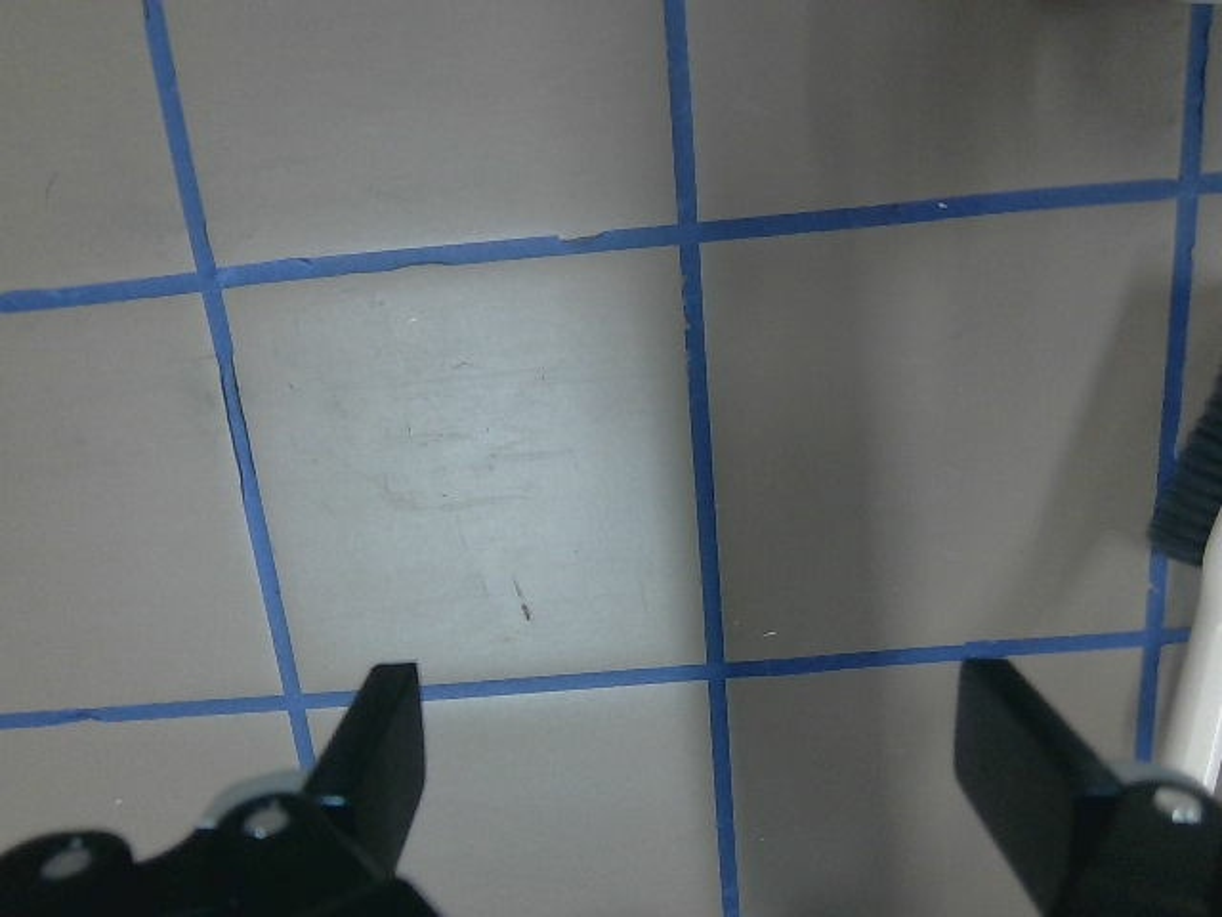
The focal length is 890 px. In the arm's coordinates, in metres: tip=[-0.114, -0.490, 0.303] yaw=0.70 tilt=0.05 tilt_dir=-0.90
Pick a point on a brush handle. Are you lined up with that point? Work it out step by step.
Brush handle: pixel (1194, 734)
Spot straight below the gripper: (662, 381)
Error right in the image ~ 0.284 m
Error up in the image ~ -0.192 m
Image right, in the arm's axes = (cos(yaw), sin(yaw)) = (cos(0.70), sin(0.70)) = (0.765, 0.644)
Image up, in the arm's axes = (-sin(yaw), cos(yaw)) = (-0.644, 0.765)
Move = error right * image right + error up * image up = 0.284 * (0.765, 0.644) + (-0.192) * (-0.644, 0.765) = (0.341, 0.036) m
New position = tip + move = (-0.114, -0.490) + (0.341, 0.036) = (0.227, -0.454) m
Distance to move = sqrt(0.341**2 + 0.036**2) = 0.343 m
Lined up (within 0.02 m)? 0.343 >= 0.02, so no
